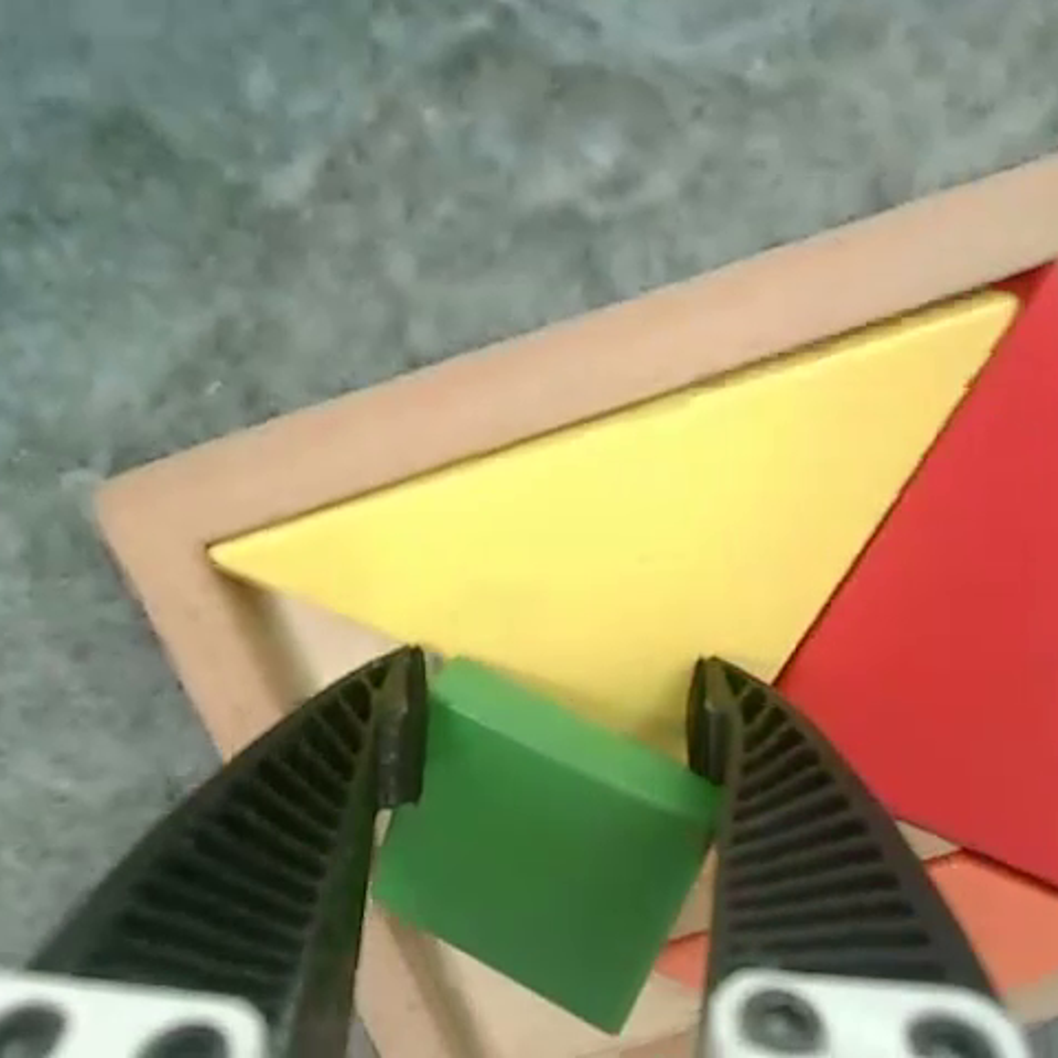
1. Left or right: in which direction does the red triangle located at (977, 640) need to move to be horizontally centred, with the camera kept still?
left
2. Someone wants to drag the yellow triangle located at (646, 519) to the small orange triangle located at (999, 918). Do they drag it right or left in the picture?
right
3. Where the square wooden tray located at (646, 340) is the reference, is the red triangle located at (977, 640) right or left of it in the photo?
right
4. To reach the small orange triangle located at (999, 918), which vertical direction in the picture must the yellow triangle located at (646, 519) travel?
down
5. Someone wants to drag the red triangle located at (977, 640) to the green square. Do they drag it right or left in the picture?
left
